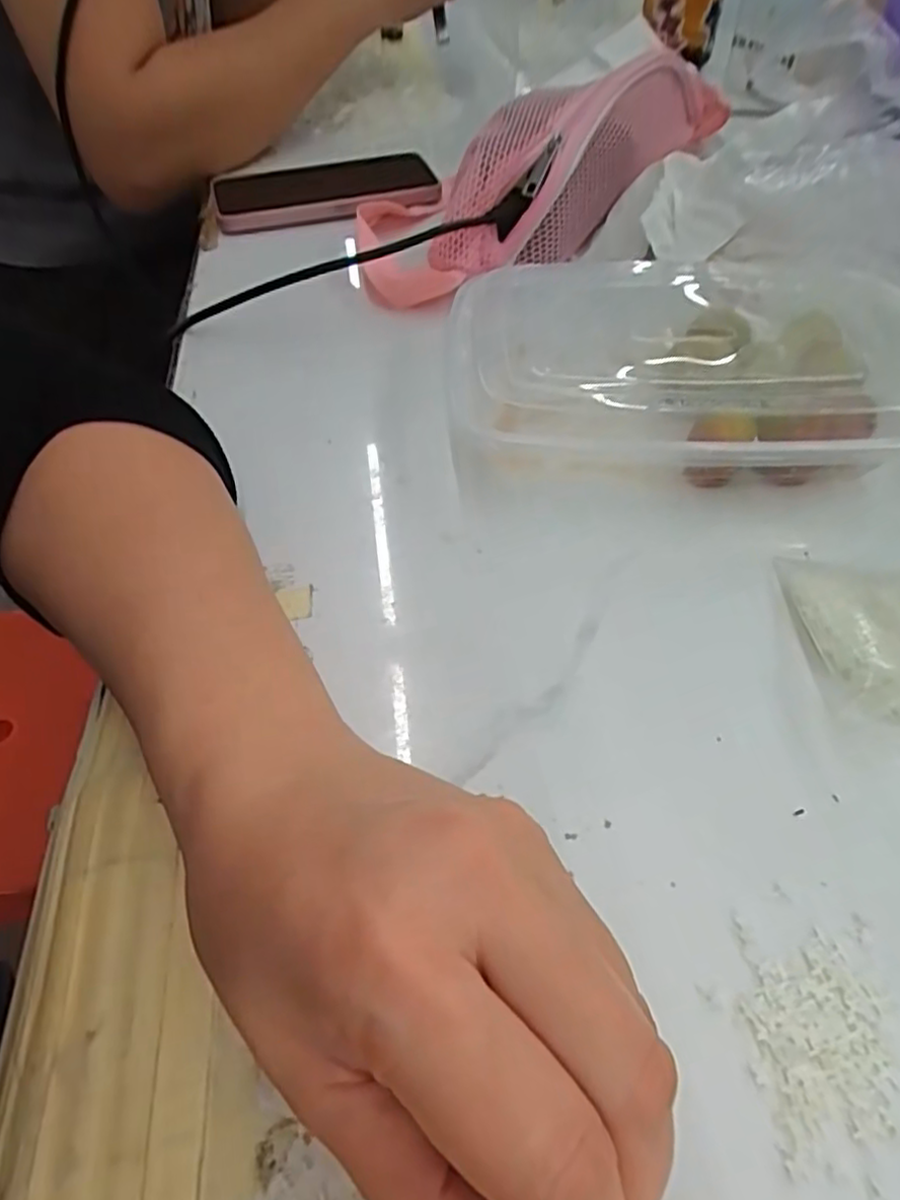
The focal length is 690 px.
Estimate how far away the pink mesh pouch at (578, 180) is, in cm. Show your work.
Edge pixels: (371, 298), (695, 70)
Real size ≈ 25.6 cm
Apparent size = √((695 − 371)² + (298 − 70)²) = 396 px
Depth = focal length × real size ÷ apparent size = 690 × 25.6 ÷ 396 = 44.6 cm
